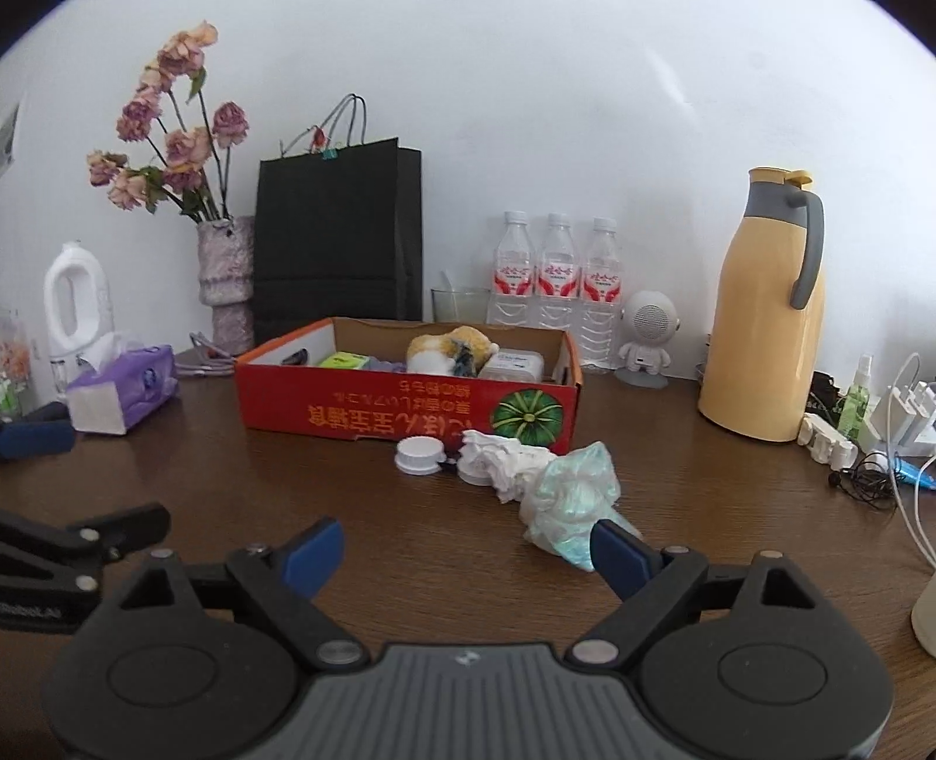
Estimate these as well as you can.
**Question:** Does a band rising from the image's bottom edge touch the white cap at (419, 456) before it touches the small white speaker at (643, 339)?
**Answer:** Yes.

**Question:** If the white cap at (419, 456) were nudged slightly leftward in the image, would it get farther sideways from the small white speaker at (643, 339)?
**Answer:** Yes.

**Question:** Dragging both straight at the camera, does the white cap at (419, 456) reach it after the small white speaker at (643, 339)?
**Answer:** No.

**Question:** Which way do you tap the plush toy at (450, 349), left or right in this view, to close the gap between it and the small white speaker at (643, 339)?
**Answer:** Right.

